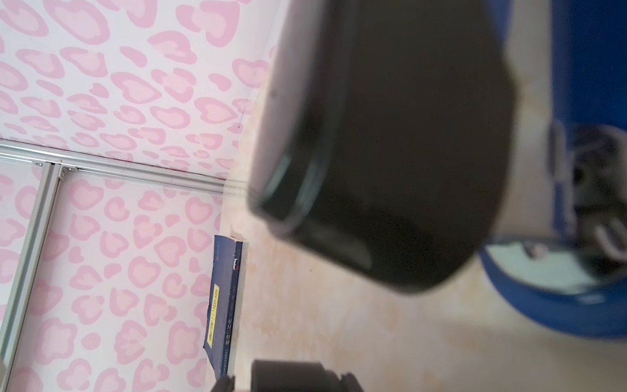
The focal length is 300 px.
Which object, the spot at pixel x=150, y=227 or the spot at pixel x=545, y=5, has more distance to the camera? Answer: spot at pixel x=150, y=227
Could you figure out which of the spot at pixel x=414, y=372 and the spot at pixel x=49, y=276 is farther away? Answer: spot at pixel x=49, y=276
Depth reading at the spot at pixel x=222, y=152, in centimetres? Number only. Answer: 67.4
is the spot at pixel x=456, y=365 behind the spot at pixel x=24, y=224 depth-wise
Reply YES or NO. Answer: NO
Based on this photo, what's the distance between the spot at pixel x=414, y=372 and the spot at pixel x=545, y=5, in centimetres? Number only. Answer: 9.7
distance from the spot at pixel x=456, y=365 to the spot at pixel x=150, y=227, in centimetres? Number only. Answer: 78.2
